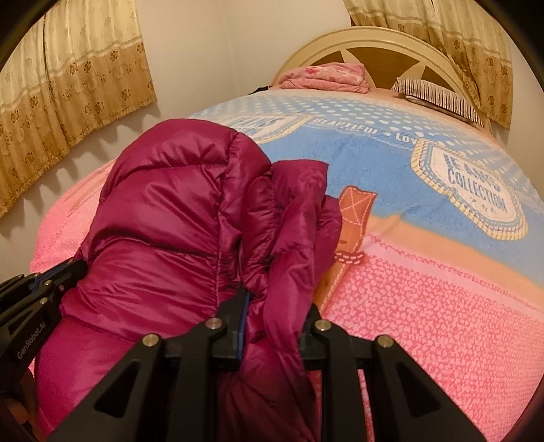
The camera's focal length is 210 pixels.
[request] What's the depth to the spot at (287, 307)? (Unit: centimeters) Round it. Digits only.
[reply] 8
[request] I want the one farther from the camera, the spot at (232, 94) or the spot at (347, 329).
[reply] spot at (232, 94)
[request] Which is farther from the spot the photo was taken from, the jacket seen at (169, 211) or the spot at (403, 264)?
[reply] spot at (403, 264)
[request] The spot at (139, 300) closer than 6 centimeters to the lens? (Y/N)
[reply] N
[request] need distance the jacket seen at (169, 211) to the spot at (139, 300)
(Unit: centimeters) Round it. Digits only.
[reply] 6
[request] Which of these is closer to the viewer: the spot at (111, 163) or the spot at (225, 84)?
[reply] spot at (111, 163)
[request] How far is it from the spot at (287, 307) over to the spot at (347, 329)? (Unit: centimeters) Round it. Digits only.
[reply] 7
